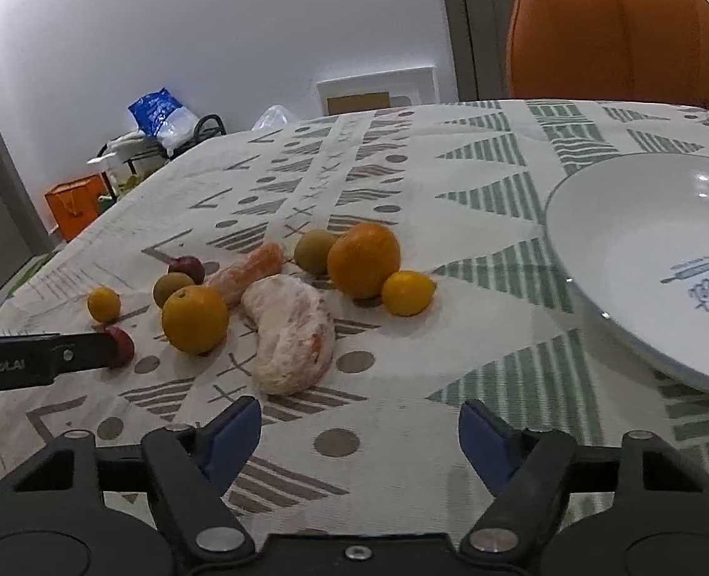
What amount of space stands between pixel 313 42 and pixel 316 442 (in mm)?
1729

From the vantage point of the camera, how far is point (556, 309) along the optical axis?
0.715 feet

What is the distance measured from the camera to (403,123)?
0.48 m

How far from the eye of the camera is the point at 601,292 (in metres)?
0.20

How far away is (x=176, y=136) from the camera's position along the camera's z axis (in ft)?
5.70

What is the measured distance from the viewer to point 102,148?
1928mm

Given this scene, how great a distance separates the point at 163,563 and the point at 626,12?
890 millimetres

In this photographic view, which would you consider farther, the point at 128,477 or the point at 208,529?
the point at 128,477

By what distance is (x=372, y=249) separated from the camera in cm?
24.1

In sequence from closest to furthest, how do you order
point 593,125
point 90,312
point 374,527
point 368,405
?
point 374,527 → point 368,405 → point 90,312 → point 593,125

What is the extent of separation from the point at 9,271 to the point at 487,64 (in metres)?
2.70

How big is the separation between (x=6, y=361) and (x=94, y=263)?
246 millimetres

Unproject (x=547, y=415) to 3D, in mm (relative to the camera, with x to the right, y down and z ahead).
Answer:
(78, 51, 172)

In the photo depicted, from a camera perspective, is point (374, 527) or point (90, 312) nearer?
point (374, 527)

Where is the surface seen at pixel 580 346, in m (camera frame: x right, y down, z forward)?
(0.104, 0.027, 0.196)

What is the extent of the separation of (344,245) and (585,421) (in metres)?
0.15

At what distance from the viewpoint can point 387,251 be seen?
9.59 inches

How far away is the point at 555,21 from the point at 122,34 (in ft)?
6.19

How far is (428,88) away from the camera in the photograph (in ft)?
5.24

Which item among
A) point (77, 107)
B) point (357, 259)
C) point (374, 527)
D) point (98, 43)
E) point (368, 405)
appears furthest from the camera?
point (77, 107)

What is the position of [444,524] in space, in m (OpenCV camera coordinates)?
(0.031, 0.082, 0.145)

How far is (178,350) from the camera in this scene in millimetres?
247

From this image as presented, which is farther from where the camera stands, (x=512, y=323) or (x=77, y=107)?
(x=77, y=107)
